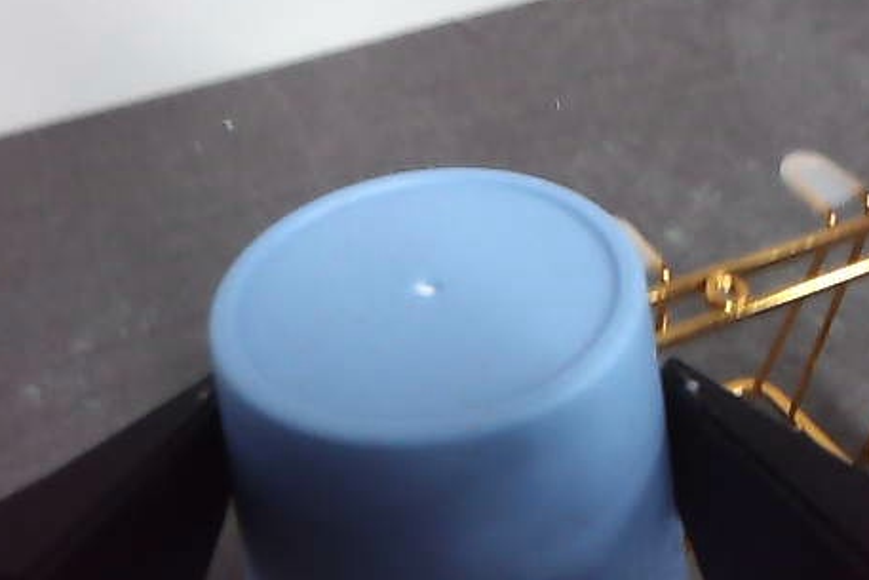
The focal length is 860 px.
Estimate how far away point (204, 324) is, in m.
0.438
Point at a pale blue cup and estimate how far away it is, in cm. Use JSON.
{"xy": [432, 341], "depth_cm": 9.8}
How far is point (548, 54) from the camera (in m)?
0.634
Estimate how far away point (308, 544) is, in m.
0.097
